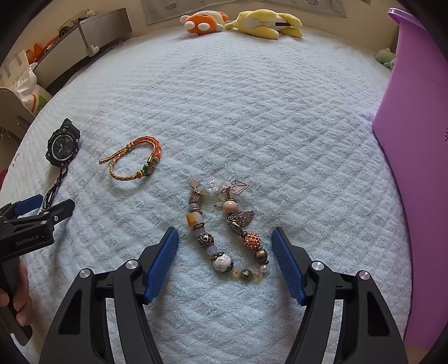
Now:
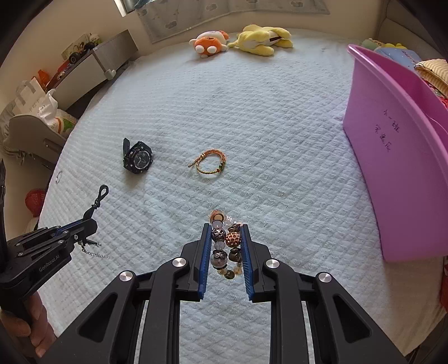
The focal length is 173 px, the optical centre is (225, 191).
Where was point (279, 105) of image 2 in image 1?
[277, 82]
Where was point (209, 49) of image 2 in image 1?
[200, 25]
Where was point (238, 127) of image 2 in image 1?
[203, 104]
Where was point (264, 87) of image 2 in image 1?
[258, 62]
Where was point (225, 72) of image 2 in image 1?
[210, 46]
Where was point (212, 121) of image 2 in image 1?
[166, 96]
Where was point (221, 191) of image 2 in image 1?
[136, 221]
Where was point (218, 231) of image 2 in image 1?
moved
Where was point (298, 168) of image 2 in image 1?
[304, 189]
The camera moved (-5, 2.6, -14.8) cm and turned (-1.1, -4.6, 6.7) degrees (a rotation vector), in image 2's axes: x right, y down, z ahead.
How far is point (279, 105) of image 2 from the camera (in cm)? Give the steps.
Match in image 1: (277, 82)
Lens distortion: too large to triangulate
Estimated depth ≈ 34.1 cm
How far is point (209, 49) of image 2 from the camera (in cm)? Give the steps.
Match in image 1: (200, 25)
Lens distortion: too large to triangulate
Estimated depth ≈ 49.3 cm
